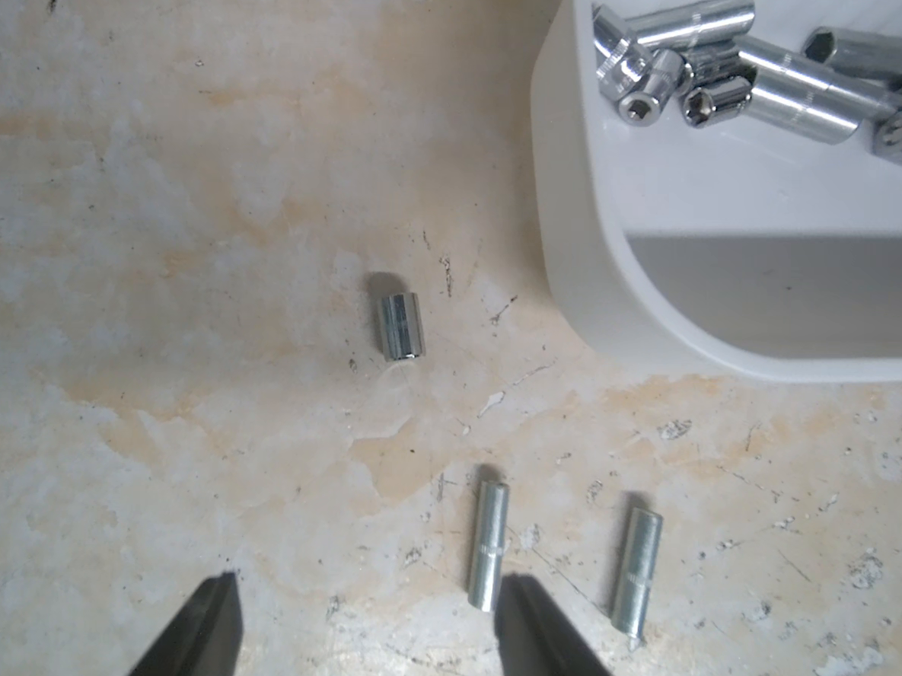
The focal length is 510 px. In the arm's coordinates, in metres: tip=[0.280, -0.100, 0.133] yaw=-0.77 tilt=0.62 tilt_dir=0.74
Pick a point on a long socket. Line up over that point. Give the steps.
Long socket: at (489, 536)
Spot straight below the gripper: (367, 486)
Error right in the image ≈ 0.051 m
Error up in the image ≈ -0.019 m
Image right, in the arm's axes = (cos(yaw), sin(yaw)) = (cos(-0.77), sin(-0.77)) = (0.718, -0.696)
Image up, in the arm's axes = (-sin(yaw), cos(yaw)) = (0.696, 0.718)
Move = error right * image right + error up * image up = 0.051 * (0.718, -0.696) + (-0.019) * (0.696, 0.718) = (0.023, -0.049) m
New position = tip + move = (0.280, -0.100) + (0.023, -0.049) = (0.303, -0.149) m
Length of the move = sqrt(0.023^2 + (-0.049)^2) = 0.054 m
Lined up already (within 0.02 m)? 0.054 >= 0.02, so no
